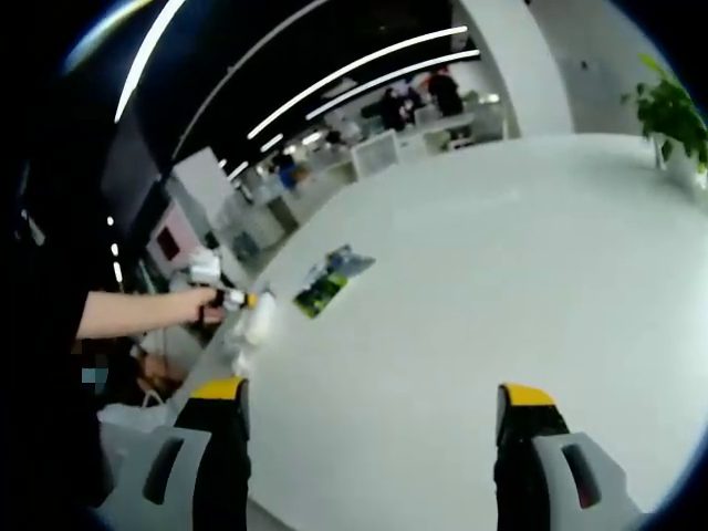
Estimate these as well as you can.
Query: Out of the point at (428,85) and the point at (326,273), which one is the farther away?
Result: The point at (428,85)
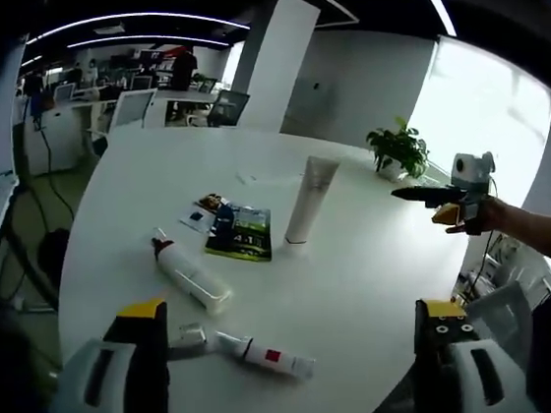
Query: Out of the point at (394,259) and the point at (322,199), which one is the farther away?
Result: The point at (394,259)
